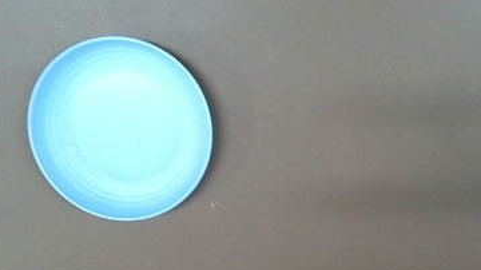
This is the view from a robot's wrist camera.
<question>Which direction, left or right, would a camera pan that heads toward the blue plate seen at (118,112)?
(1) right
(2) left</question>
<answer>(2)</answer>
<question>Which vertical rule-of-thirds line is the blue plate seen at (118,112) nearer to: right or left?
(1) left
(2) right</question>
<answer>(1)</answer>
